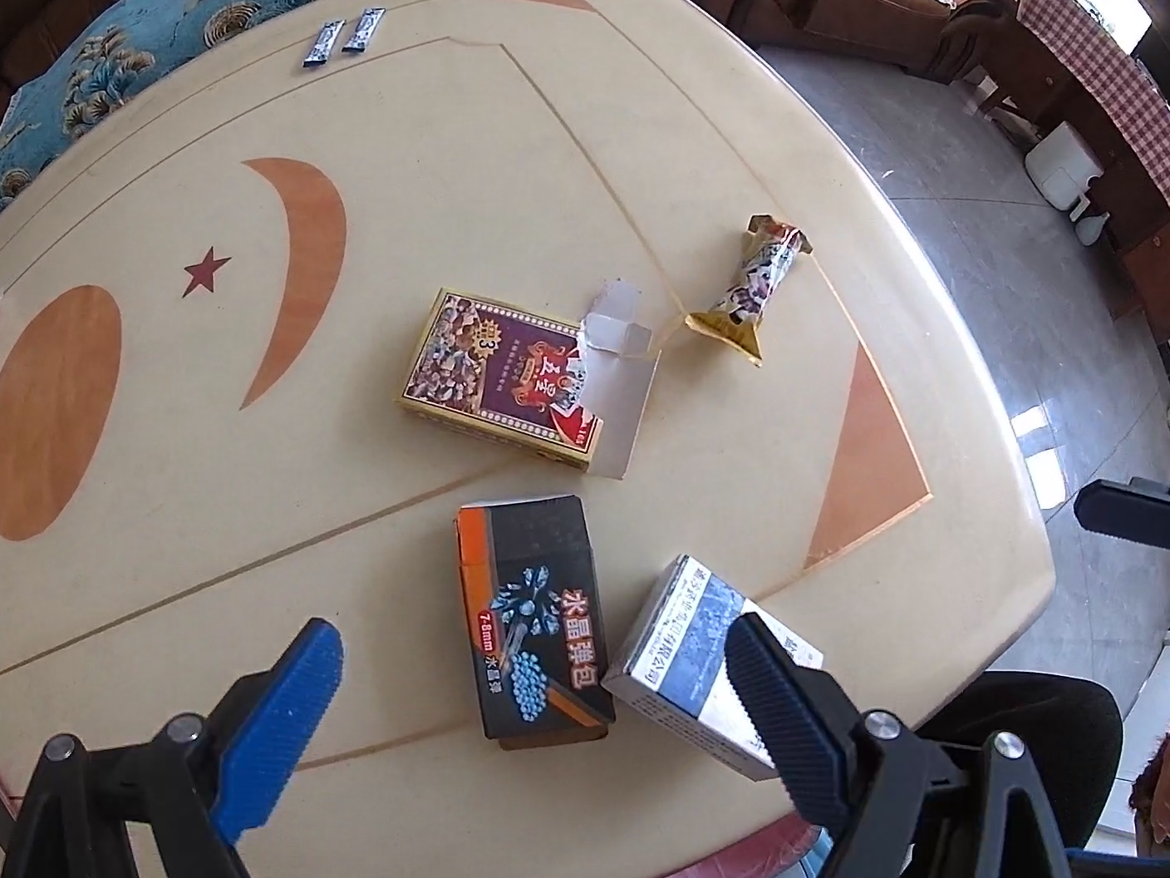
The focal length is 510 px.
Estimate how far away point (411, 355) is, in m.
0.236
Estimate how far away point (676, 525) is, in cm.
22.2
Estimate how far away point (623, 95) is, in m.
0.275
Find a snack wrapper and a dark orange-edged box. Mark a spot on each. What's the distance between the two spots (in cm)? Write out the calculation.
Snack wrapper: at (775, 240), depth ~ 22.0 cm
Dark orange-edged box: at (526, 555), depth ~ 19.2 cm
Gap across the image ~ 19.7 cm
Depth gap = 22.0 - 19.2 = 2.8 cm
Straight-line distance = sqrt(gap across the image**2 + depth gap**2) = sqrt(19.7**2 + 2.8**2) = 19.9 cm
